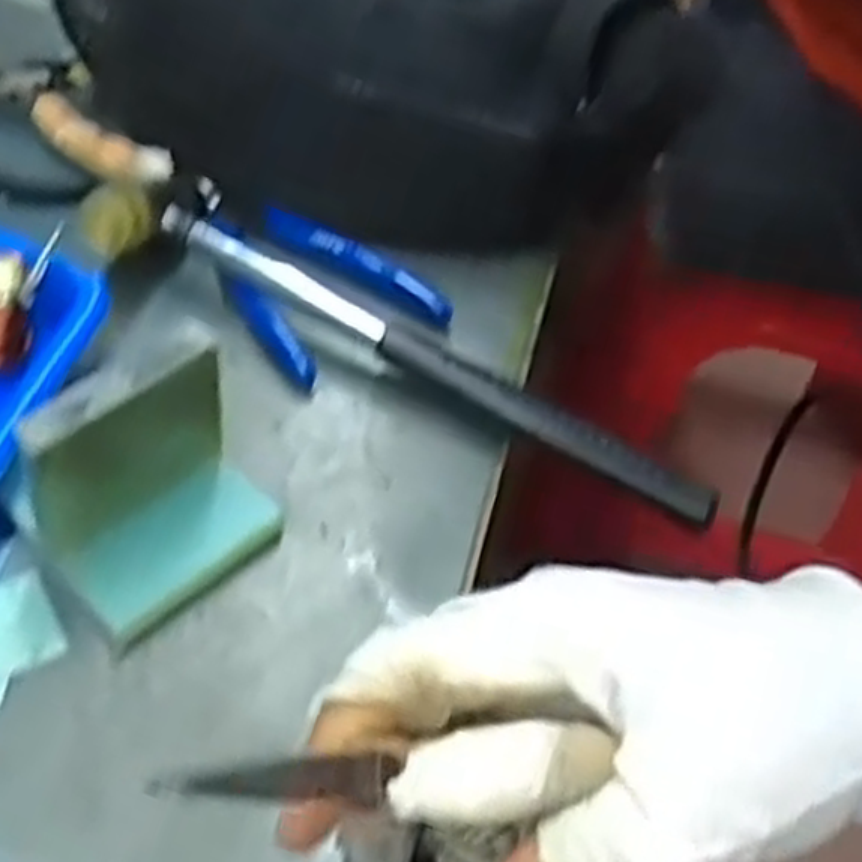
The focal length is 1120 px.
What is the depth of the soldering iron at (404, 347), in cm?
40.7
